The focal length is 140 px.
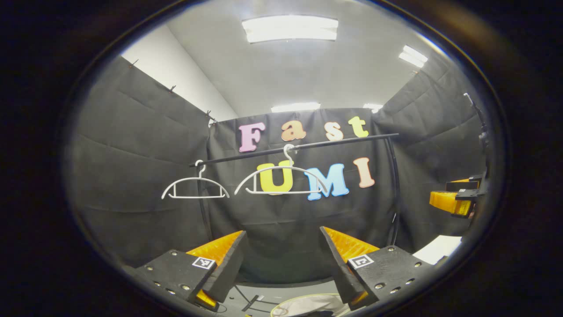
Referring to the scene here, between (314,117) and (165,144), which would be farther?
(314,117)

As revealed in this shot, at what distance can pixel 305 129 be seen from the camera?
4.150 ft

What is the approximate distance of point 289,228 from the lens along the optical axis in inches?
34.14

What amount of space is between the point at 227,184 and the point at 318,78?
2479 millimetres

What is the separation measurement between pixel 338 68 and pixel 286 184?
233.7 centimetres

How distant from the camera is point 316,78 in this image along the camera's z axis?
7.041ft

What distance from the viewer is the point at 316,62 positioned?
175.6cm

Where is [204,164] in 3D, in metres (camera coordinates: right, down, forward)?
(-0.366, 0.022, 0.598)

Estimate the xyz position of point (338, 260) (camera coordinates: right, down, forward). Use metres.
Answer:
(0.048, 0.095, 0.081)

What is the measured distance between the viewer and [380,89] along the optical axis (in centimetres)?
194.2

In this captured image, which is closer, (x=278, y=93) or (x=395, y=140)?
(x=395, y=140)

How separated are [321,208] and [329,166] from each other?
14.80 inches

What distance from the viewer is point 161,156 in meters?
0.728

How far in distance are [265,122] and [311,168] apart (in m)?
0.679

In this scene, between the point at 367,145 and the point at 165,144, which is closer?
the point at 165,144

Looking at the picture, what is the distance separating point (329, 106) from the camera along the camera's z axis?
112.32 inches

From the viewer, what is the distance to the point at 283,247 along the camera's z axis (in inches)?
31.82
